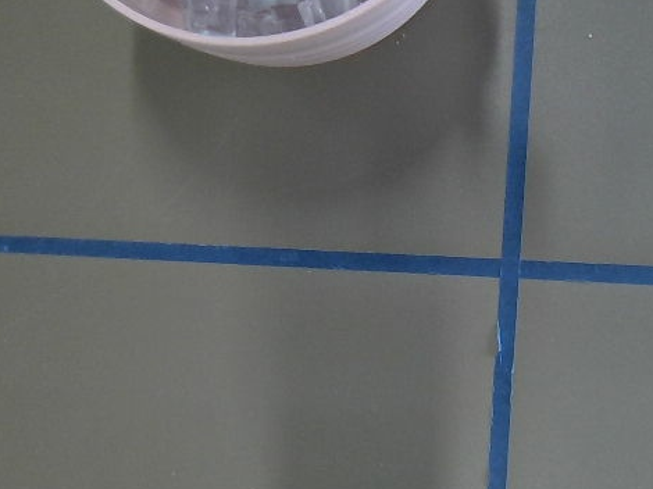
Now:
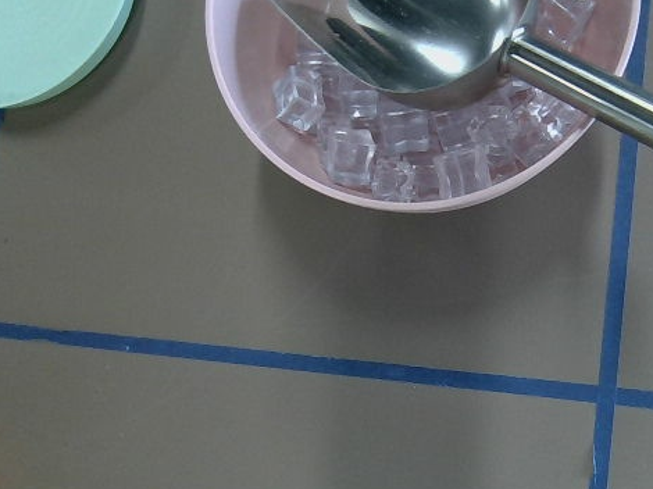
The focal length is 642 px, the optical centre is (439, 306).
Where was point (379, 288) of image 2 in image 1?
[268, 169]
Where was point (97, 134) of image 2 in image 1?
out of view
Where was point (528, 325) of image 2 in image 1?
[426, 200]
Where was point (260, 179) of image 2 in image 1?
[135, 60]
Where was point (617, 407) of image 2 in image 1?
[521, 281]
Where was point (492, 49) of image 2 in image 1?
out of view
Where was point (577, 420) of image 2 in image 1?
[480, 297]
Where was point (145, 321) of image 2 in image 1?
[21, 219]
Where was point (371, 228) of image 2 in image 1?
[256, 105]
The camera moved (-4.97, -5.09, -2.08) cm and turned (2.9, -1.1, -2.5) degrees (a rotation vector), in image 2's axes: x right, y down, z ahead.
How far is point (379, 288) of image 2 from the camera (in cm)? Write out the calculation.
Match in image 1: (268, 169)
Lens distortion: small
Corrected for the turn = (268, 169) rotated by (-2.9, 1.1, 2.5) degrees = (288, 196)
Disparity in y = 196 − 288 = -92 px
Pixels from centre = 196 − 306 = -110 px
Depth = (focal length × move down − pixels from centre × move ahead) ÷ disparity = (642 × (-5.09) − (-110) × (-2.08)) ÷ (-92) = (-3267.78 − 228.8) ÷ (-92) = -3496.58 ÷ (-92) = 38.0 cm
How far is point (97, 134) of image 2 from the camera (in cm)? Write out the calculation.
Match in image 1: out of view, so can't triangulate
Depth ≈ 41.0 cm
